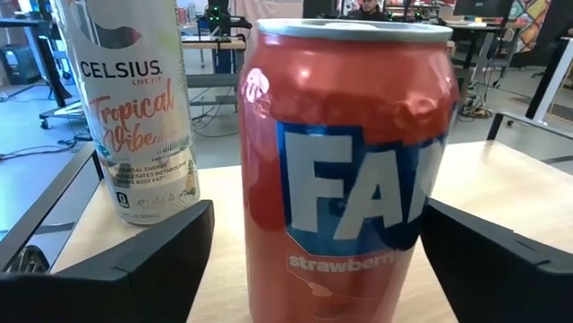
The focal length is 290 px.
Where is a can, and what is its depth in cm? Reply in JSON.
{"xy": [346, 108], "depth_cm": 6.1}
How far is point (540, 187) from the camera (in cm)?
24.2
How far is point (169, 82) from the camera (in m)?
0.159
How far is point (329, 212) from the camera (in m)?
0.072
